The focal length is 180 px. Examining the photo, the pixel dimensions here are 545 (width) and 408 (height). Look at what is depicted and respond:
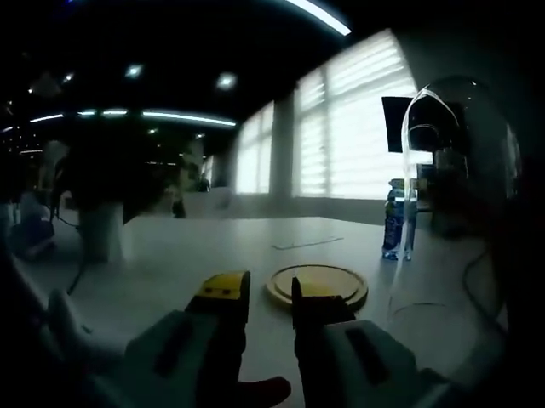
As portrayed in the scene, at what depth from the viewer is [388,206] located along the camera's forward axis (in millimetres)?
407

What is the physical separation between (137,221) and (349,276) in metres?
0.93

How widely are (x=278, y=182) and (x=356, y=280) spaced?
2.52m

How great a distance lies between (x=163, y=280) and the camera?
0.785ft

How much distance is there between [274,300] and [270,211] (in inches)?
103.61

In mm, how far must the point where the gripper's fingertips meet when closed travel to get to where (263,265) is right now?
278

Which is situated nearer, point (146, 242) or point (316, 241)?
point (146, 242)

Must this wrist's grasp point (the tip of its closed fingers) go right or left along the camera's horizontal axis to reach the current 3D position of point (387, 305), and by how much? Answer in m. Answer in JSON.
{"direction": "right", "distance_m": 0.168}

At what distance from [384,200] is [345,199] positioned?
44.2 centimetres

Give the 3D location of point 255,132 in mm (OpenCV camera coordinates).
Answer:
(-437, -1359, 3595)

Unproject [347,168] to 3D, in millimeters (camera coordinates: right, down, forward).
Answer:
(734, -290, 1742)

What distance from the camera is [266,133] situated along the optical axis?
320.4 cm

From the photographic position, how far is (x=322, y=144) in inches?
81.11

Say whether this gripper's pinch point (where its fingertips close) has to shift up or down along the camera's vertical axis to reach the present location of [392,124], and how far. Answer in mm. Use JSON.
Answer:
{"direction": "up", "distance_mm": 494}

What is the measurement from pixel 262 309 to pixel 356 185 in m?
1.67

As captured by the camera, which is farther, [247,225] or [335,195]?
[335,195]

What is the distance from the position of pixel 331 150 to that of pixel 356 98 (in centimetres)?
68.4

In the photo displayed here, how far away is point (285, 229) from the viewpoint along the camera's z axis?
83.1 cm

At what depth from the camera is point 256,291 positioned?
0.26m

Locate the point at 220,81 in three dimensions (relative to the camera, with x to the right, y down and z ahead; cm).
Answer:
(-95.3, -198.1, 250.9)

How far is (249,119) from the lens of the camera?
3940mm

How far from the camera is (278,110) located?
9.695 feet

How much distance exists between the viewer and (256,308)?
212 millimetres

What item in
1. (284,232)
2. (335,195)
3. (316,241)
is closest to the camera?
(316,241)

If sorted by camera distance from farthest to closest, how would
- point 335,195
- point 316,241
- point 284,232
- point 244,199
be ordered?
1. point 244,199
2. point 335,195
3. point 284,232
4. point 316,241

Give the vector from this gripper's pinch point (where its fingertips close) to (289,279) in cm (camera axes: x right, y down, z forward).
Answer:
(2.4, 9.2, 16.3)

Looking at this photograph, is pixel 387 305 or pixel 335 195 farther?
pixel 335 195
